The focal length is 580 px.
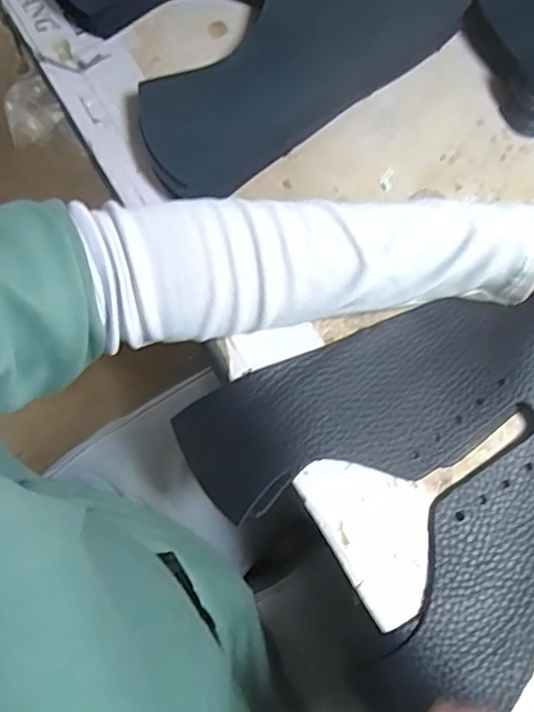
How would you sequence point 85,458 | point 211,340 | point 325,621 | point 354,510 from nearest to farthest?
point 354,510 → point 211,340 → point 325,621 → point 85,458

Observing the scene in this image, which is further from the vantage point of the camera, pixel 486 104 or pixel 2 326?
pixel 486 104

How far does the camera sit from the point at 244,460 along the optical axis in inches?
13.24

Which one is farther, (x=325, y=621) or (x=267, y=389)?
(x=325, y=621)

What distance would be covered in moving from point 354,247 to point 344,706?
1.203 feet

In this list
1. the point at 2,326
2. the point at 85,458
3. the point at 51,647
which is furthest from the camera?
the point at 85,458

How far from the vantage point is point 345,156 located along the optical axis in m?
0.388

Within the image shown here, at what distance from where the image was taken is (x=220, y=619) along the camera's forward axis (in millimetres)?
378

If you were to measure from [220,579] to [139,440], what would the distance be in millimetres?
171

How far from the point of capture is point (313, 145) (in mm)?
390

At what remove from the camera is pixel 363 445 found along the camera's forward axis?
0.320 m

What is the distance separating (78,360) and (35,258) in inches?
2.21

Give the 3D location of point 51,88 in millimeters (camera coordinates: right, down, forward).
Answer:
(-144, -180, 427)

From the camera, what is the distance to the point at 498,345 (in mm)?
319

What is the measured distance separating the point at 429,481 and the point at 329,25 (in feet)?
0.978

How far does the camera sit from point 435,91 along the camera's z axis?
0.393m

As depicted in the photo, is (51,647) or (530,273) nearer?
(51,647)

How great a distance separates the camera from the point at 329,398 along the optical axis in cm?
32.9

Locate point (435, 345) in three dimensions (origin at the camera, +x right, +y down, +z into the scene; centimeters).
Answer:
(9.9, -0.6, 33.2)

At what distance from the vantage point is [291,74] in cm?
38.4

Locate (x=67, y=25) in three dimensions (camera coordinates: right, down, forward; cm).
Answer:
(-13.4, -22.4, 43.1)

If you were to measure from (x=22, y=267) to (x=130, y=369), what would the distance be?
32.65 inches

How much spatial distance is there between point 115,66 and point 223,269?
0.204m
